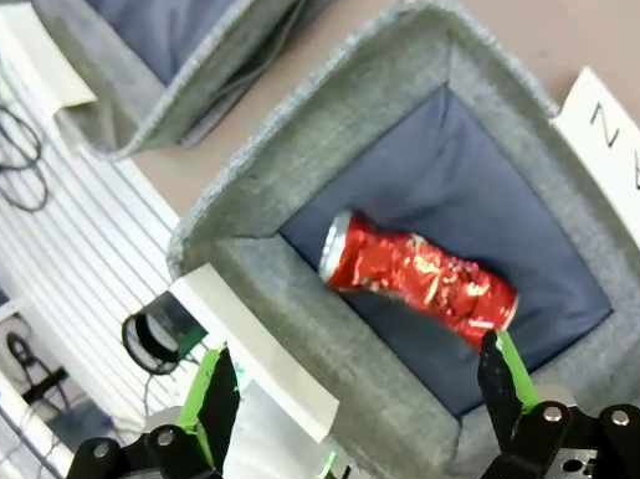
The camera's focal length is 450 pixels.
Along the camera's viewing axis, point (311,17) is 28.5 centimetres out.
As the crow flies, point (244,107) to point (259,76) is 2.6 centimetres.
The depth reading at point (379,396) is 33.4 centimetres.
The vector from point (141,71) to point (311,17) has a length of 14.4 centimetres.
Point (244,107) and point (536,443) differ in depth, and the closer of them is point (536,443).
